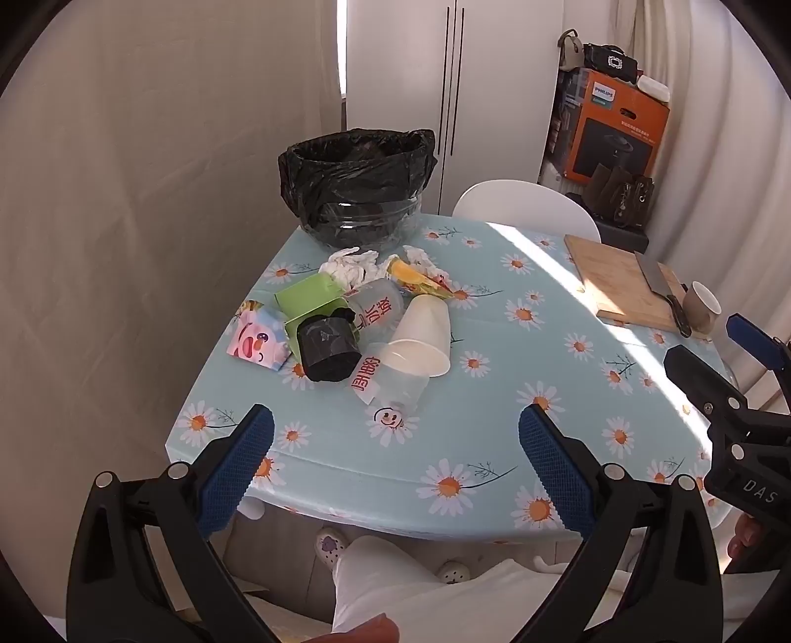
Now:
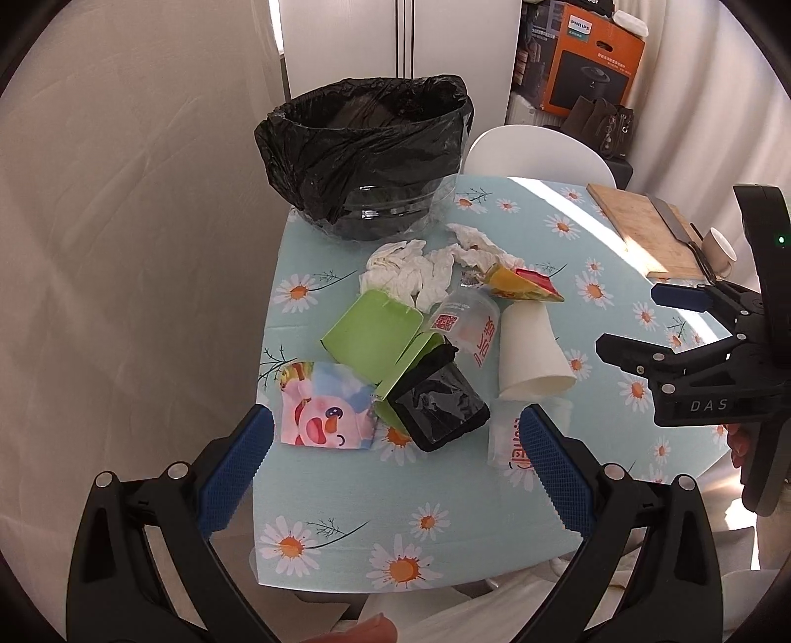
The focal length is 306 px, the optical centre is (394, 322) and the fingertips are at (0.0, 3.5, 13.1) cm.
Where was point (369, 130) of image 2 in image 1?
[334, 163]
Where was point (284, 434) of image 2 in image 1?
[230, 347]
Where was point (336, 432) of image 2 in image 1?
[259, 351]
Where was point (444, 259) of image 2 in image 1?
[385, 265]
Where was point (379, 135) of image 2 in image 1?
[339, 168]
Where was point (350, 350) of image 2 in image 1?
[290, 304]
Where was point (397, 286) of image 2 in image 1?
[340, 274]
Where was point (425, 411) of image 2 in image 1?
[309, 338]
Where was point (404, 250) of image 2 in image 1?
[358, 255]
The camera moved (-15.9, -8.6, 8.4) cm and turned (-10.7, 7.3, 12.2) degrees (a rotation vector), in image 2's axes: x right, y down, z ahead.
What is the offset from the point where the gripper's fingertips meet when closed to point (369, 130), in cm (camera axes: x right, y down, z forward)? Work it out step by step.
In image 1: (334, 163)
Lens distortion: too large to triangulate
Estimated depth ≈ 23.5 cm
Right of the camera ≈ -2.3 cm
Down from the camera ≈ -17.2 cm
From the fingertips = (right, down, depth) - fingertips = (-2.3, -17.2, 23.5) - (0.0, 3.5, 13.1) = (-2.3, -20.7, 10.4) cm
Would the fingertips close on that exact spot? no
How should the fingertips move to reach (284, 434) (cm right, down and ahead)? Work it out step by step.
In image 1: (230, 347)
Lens distortion: significant, but it mostly cancels in the depth
With the camera's turn undone = (230, 347) rotated by (10.7, -7.3, -12.2) degrees = (182, 331)
Shift in y = 331 - 434 = -103 px
Pixels from centre = 331 - 322 = 9 px
Depth = (focal length * move down - pixels from centre * move ahead) / shift = (306 * (-8.6) - 9 * 8.4) / (-103) = (-2631.6 - 75.6) / (-103) = -2707.2 / (-103) = 26.3 cm
Right of the camera ≈ -10.5 cm
Down from the camera ≈ 10.6 cm
From the fingertips = (right, down, depth) - fingertips = (-10.5, 10.6, 26.3) - (0.0, 3.5, 13.1) = (-10.5, 7.1, 13.2) cm
Would the fingertips close on that exact spot? no
